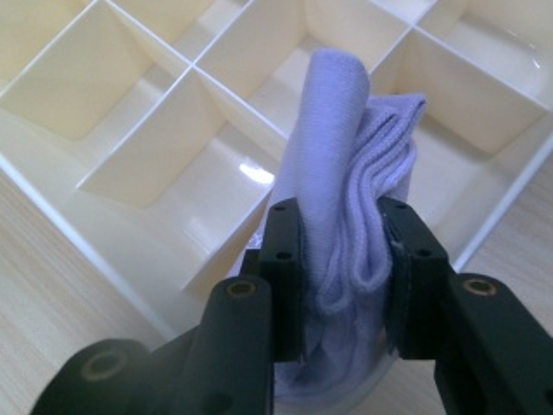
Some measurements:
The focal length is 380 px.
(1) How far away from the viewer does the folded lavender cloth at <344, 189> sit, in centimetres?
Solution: Around 9.7cm
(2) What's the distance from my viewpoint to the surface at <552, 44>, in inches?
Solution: Around 6.5in
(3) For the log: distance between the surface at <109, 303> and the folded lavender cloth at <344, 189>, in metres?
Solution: Around 0.141m
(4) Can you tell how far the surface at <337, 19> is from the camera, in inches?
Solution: Around 6.6in
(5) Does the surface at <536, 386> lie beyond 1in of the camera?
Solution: Yep
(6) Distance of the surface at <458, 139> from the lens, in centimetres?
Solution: Around 16.9cm
